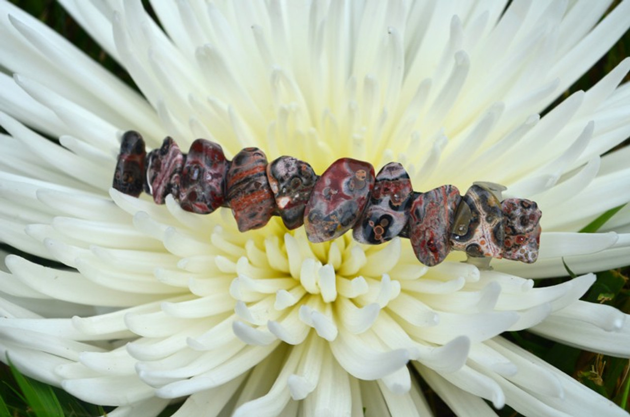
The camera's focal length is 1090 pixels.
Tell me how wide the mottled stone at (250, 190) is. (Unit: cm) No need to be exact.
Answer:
approximately 1 centimeter
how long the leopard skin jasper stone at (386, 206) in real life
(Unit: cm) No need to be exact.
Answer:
approximately 2 centimeters
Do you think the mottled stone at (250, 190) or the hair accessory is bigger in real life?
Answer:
the hair accessory
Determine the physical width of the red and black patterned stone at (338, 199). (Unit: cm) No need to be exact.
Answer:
approximately 1 centimeter
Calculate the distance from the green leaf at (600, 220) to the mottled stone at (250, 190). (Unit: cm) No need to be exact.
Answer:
approximately 8 centimeters
